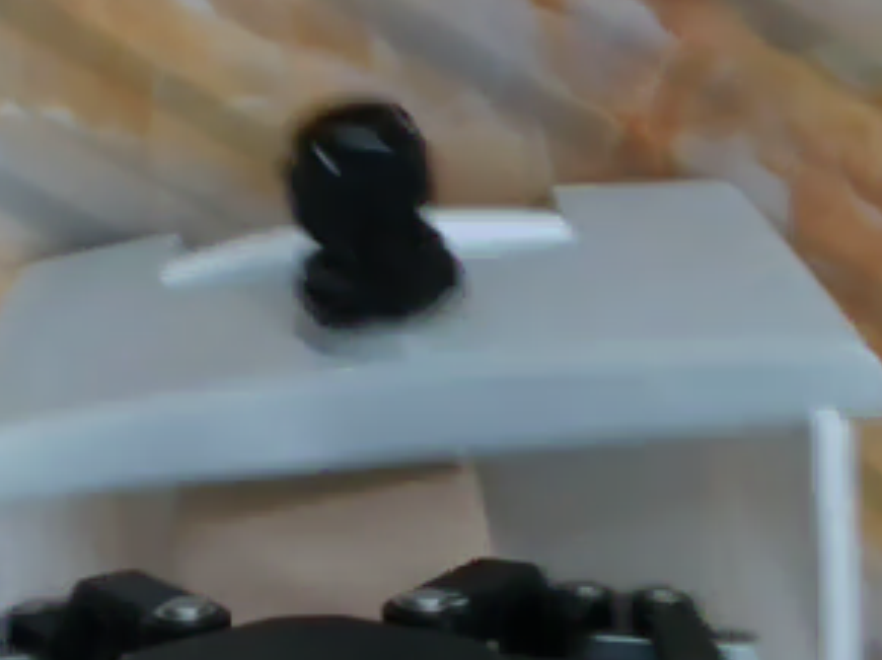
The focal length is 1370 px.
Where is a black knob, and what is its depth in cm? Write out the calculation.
Pixel: (381, 272)
Edge pixels: (347, 104), (385, 320)
Size in the image = √((385 - 347)² + (320 - 104)²) = 219 px
Actual size ≈ 3.8 cm
Distance from the camera = focal length × actual size / size in the image = 1370 × 3.8 / 219 = 23.8 cm
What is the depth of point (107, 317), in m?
0.27
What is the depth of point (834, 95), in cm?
30.1
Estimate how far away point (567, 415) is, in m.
0.22
